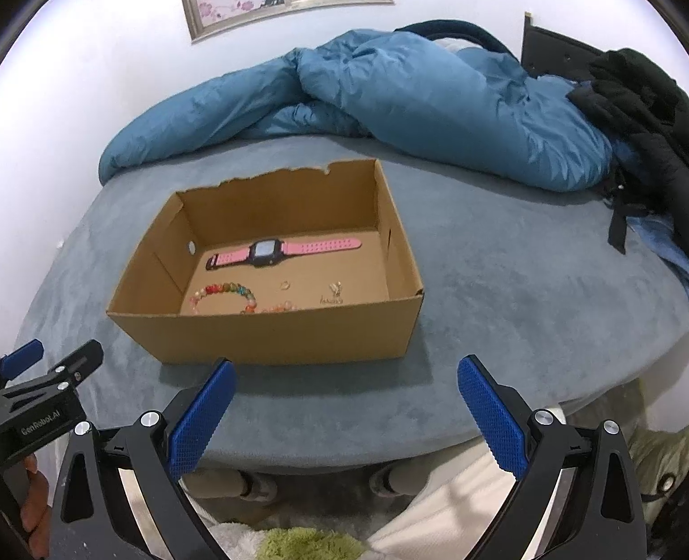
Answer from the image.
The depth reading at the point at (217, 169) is 62.0 centimeters.
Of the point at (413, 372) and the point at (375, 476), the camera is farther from the point at (375, 476).
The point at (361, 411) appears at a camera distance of 24.7 centimeters.
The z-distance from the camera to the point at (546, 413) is 6.1 centimeters.
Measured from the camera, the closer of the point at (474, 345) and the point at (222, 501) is the point at (474, 345).
